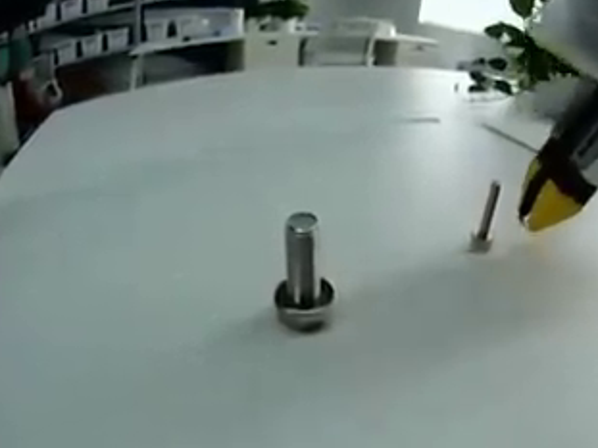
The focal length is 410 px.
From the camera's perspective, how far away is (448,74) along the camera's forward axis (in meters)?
1.201

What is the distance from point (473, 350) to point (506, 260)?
0.116 m

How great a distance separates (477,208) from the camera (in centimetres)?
38.3

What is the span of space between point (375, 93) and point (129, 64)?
4834 mm

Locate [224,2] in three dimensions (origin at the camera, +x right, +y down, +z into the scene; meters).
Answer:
(-1.067, -2.871, 4.645)

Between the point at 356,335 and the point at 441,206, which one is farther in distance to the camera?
the point at 441,206

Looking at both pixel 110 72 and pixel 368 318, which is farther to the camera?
pixel 110 72

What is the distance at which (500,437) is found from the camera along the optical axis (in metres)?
0.167

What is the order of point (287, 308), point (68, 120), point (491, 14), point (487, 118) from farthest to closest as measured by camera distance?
point (491, 14) → point (68, 120) → point (487, 118) → point (287, 308)

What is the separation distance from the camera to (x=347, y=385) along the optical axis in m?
0.204

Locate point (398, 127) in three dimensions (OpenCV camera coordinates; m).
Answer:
(0.148, -0.153, 0.611)

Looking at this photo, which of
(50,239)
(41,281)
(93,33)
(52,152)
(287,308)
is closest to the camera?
(287,308)

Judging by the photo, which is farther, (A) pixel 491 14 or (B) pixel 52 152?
(A) pixel 491 14

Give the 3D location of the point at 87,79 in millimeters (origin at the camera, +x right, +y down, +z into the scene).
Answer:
(-2761, -1981, 4544)

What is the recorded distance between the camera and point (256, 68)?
9.454 ft

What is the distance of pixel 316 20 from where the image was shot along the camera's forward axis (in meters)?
4.862

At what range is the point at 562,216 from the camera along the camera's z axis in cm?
24.5

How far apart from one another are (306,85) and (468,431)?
2.697 ft

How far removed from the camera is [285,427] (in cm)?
18.3

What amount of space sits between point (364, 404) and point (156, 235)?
0.237 metres

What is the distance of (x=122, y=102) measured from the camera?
866 mm

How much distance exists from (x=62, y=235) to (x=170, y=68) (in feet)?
16.403

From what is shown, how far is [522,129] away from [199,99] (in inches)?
24.87
